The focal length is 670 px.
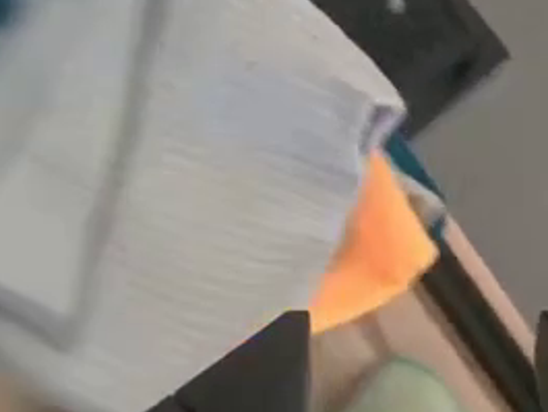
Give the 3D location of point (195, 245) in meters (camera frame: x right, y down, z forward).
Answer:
(-0.033, 0.017, 0.300)

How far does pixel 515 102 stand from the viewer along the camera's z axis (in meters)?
1.478

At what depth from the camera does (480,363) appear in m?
0.385

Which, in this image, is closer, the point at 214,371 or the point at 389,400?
the point at 214,371

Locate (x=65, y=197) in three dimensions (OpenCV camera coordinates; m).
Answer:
(-0.089, -0.003, 0.303)

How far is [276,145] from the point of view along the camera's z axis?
28.3 centimetres

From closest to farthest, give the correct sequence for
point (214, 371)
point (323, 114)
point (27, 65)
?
point (214, 371), point (323, 114), point (27, 65)

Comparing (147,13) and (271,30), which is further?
(147,13)

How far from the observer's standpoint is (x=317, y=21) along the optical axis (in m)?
0.279

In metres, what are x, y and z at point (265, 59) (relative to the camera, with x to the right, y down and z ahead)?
(-0.002, -0.060, 0.278)

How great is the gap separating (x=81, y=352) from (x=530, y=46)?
150.8cm

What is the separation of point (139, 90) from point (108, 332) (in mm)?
114

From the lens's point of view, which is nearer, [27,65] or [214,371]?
[214,371]

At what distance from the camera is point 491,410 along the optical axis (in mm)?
383

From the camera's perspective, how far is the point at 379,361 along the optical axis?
37.3 centimetres

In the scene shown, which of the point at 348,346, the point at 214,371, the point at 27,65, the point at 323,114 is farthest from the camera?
the point at 348,346

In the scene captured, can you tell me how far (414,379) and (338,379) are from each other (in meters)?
0.043

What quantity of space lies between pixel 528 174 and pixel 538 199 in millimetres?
61

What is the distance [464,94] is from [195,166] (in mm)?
520

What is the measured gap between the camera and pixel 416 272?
0.283 metres

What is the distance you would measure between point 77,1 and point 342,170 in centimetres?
15.3

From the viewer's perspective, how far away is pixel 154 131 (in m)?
0.316

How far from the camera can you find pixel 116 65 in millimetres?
320
